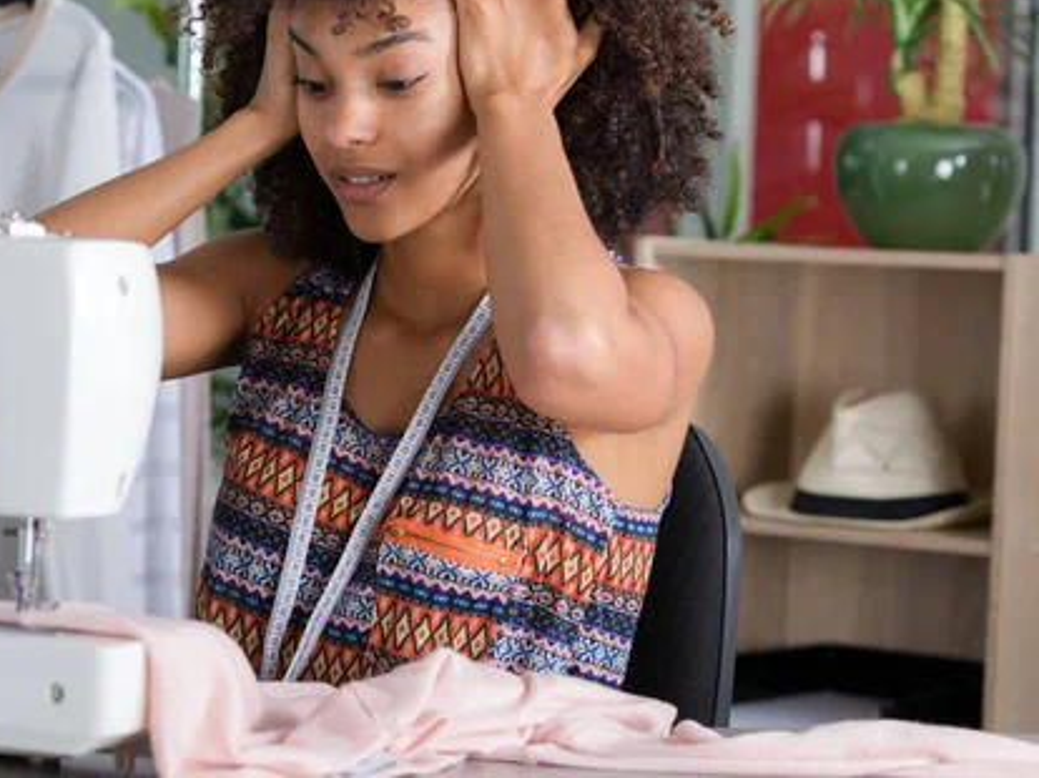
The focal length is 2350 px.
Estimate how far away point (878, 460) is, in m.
3.510
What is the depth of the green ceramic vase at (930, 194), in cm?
345.1
